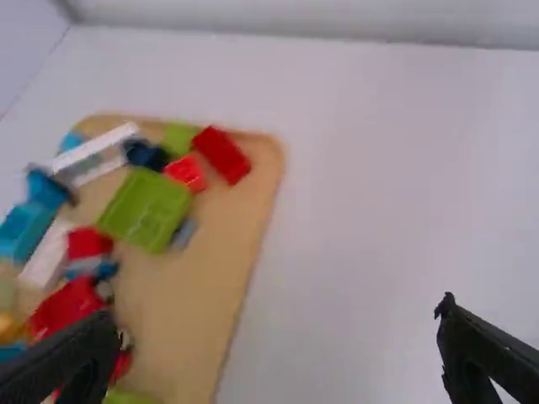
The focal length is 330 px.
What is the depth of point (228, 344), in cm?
27.1
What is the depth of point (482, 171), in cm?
30.4
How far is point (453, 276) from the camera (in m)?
0.268
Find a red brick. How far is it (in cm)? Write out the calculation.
Pixel: (223, 155)
Edge pixels: (199, 132), (245, 174)
Apparent size = sqrt((245 - 199)^2 + (174 - 132)^2) = 62 px
Physical size ≈ 6.6 cm
Distance = focal length * physical size / apparent size = 330 * 6.6 / 62 = 35.1 cm
